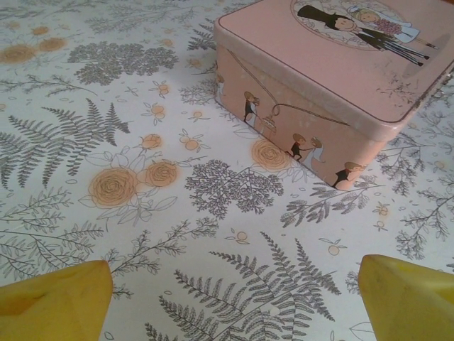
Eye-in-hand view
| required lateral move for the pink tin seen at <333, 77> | Right. |
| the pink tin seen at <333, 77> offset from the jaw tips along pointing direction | 0.148 m. |
